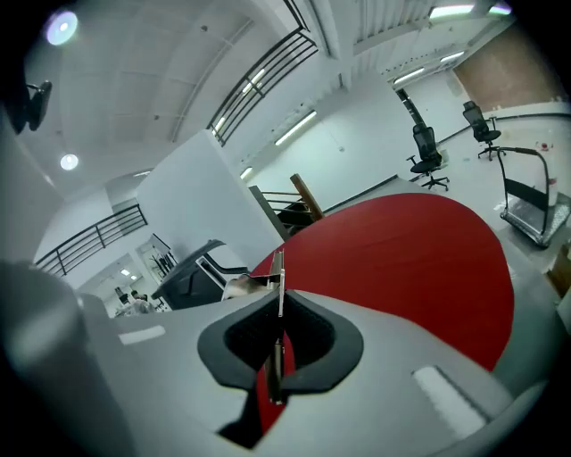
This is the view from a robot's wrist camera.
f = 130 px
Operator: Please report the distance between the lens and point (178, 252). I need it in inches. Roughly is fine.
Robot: That's 86 inches.
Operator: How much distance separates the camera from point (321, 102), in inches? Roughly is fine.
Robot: About 106 inches.
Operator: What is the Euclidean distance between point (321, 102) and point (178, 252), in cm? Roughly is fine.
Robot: I get 476 centimetres.
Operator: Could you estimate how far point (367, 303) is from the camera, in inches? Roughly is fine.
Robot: It's about 9 inches away.
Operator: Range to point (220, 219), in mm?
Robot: Approximately 1364 millimetres.
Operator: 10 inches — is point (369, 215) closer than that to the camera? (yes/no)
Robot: No.
